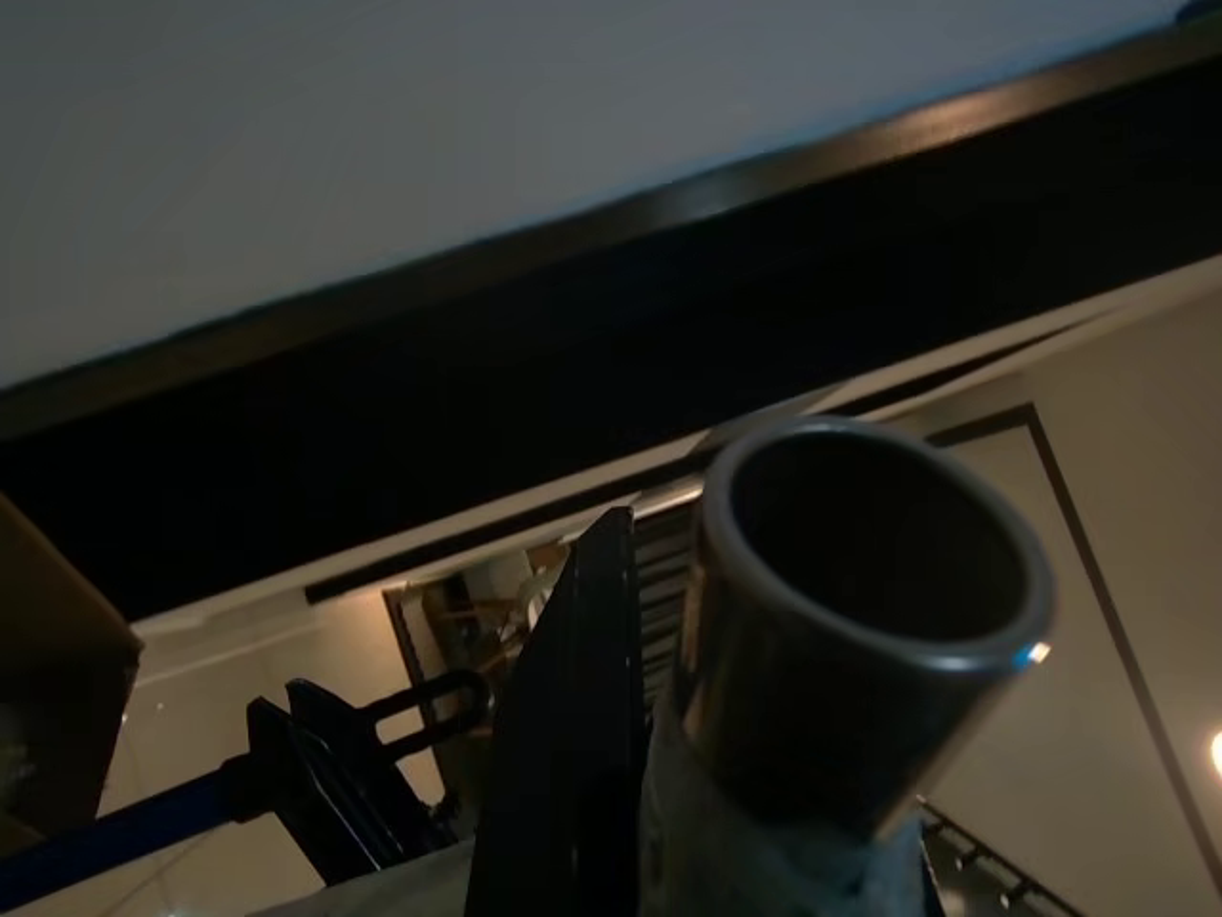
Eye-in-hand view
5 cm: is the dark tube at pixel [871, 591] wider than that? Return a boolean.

false

